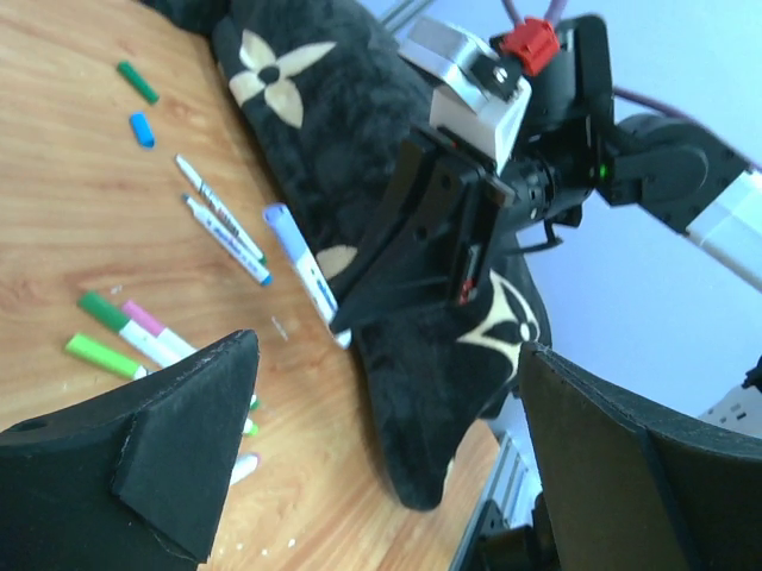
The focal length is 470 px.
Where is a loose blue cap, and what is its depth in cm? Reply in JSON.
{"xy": [142, 129], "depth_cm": 41.0}
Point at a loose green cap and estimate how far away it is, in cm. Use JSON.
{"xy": [137, 81], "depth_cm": 43.9}
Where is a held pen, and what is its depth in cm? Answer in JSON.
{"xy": [298, 256], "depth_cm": 23.5}
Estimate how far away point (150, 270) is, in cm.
35.1
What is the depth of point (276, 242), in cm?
51.6
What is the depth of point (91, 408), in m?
0.09
